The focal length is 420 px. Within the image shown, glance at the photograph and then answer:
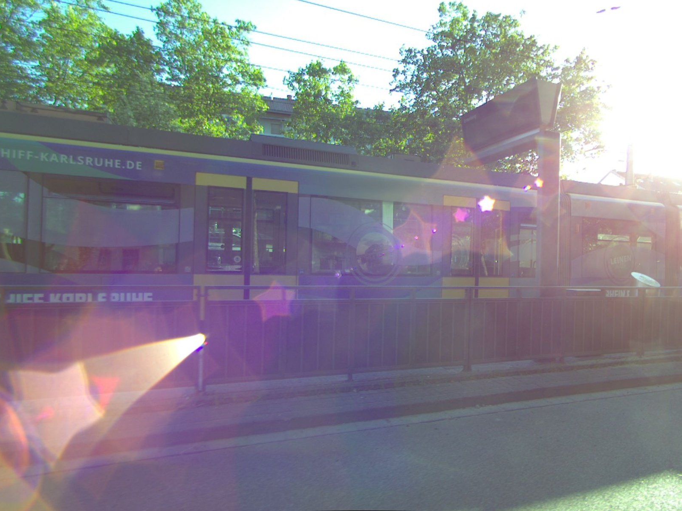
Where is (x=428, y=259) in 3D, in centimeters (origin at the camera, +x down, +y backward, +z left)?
(7, -756, -160)

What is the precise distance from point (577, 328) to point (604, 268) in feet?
15.0

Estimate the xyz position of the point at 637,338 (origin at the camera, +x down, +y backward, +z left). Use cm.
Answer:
(112, -564, -417)

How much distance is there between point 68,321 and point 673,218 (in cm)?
1199

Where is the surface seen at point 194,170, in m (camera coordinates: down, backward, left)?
(-1.21, -6.31, 2.14)

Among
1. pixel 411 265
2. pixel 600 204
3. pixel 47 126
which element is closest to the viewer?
pixel 47 126

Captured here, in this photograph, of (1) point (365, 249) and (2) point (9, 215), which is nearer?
(2) point (9, 215)

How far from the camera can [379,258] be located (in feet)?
23.6

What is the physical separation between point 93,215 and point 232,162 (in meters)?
1.98

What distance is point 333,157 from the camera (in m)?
7.18

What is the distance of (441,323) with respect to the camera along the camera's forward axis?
4.67 m

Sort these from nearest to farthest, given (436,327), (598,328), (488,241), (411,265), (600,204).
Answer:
1. (436,327)
2. (598,328)
3. (411,265)
4. (488,241)
5. (600,204)

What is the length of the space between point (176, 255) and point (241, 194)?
278 centimetres

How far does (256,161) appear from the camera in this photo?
659 cm

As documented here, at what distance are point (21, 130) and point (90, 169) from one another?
0.95m

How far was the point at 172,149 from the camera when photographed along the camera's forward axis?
6.23m

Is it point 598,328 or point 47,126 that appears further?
point 47,126

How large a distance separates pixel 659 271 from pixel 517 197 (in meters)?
4.57

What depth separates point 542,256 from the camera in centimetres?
521

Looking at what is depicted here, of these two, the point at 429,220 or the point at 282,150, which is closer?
the point at 282,150

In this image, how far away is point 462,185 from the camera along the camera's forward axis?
25.5 ft

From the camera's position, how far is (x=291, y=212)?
678 cm

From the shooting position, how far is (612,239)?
29.3 feet
